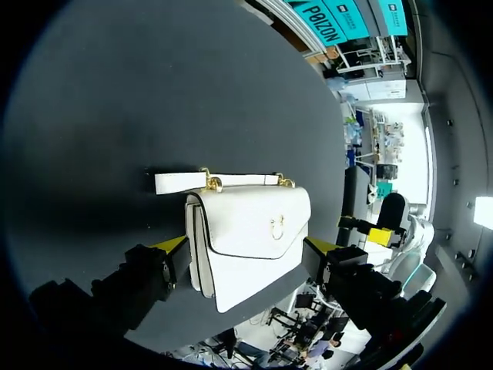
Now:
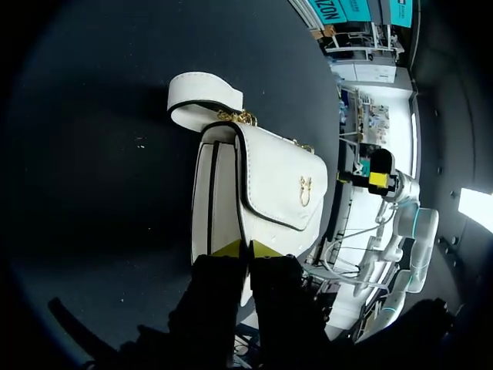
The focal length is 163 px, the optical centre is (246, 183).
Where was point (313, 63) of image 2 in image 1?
[308, 90]
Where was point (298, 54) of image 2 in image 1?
[289, 85]
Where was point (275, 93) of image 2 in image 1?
[258, 127]
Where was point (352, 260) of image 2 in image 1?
hidden
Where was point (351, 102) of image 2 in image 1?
[366, 122]
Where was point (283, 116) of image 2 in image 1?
[268, 147]
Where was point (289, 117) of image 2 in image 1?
[275, 147]
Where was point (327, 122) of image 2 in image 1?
[327, 147]
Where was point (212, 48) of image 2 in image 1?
[197, 97]
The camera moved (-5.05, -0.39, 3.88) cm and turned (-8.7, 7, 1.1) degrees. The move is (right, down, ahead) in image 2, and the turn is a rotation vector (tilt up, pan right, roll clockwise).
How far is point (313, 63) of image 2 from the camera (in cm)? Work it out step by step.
In image 1: (308, 90)
Lens distortion: too large to triangulate
Estimated depth: about 30.6 cm
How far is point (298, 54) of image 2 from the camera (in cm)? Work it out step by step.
In image 1: (289, 85)
Lens distortion: too large to triangulate
Estimated depth: about 24.0 cm
